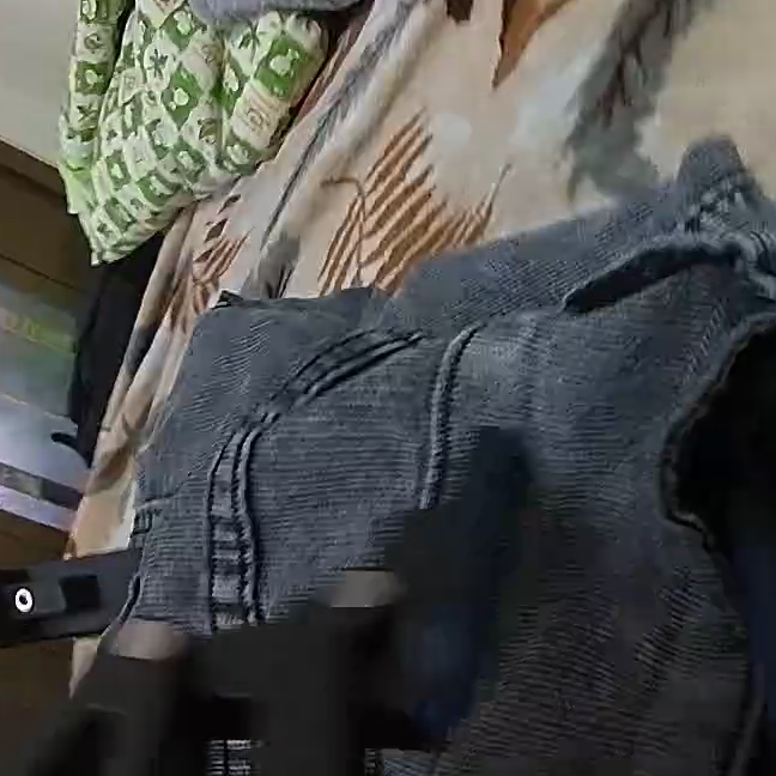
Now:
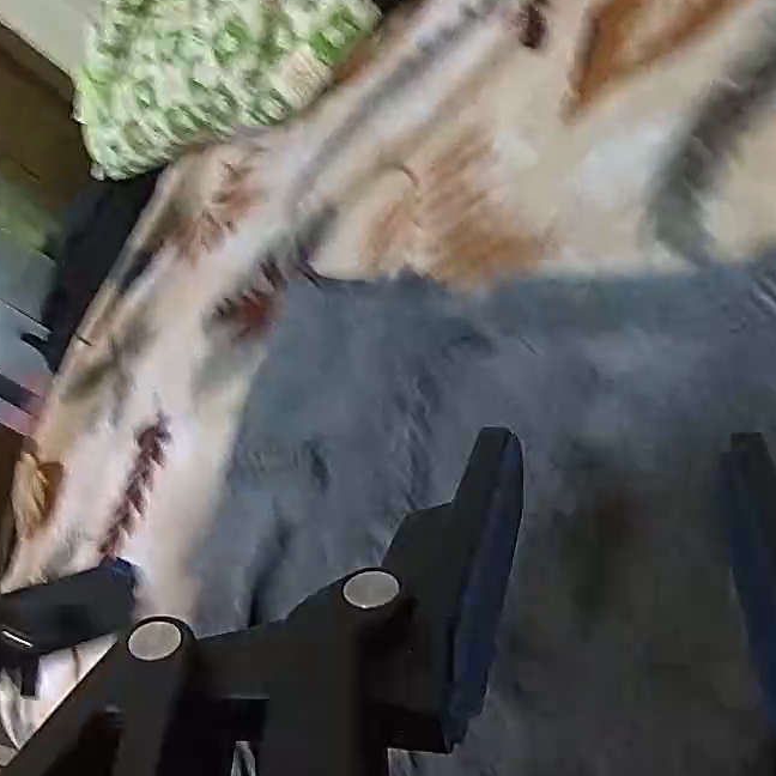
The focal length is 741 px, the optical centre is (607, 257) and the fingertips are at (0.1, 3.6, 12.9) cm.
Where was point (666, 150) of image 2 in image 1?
[593, 79]
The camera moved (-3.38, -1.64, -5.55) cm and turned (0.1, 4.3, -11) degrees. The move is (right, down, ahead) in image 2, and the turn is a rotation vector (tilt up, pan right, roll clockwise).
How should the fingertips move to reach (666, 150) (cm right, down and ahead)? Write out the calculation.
In image 1: (593, 79)
Lens distortion: small
Corrected for the turn = (593, 79) rotated by (-0.1, -4.3, 11) degrees = (572, 75)
Shift in x = 572 - 666 = -94 px
Pixels from centre = 572 - 607 = -35 px
Depth = (focal length * move right - pixels from centre * move ahead) / shift = (741 * (-3.38) - (-35) * (-5.55)) / (-94) = (-2504.58 - 194.25) / (-94) = -2698.83 / (-94) = 28.7 cm
Right of the camera = (x - centre x) * depth / focal length = (666 - 607) * 28.7 / 741 = 2.3 cm
Down from the camera = (y - centre y) * depth / focal length = (150 - 257) * 28.7 / 741 = -4.1 cm
Offset = (right, down, depth) - fingertips = (2.3, -4.1, 28.7) - (0.1, 3.6, 12.9) = (2.2, -7.7, 15.8) cm
Would the fingertips close on that exact spot? no
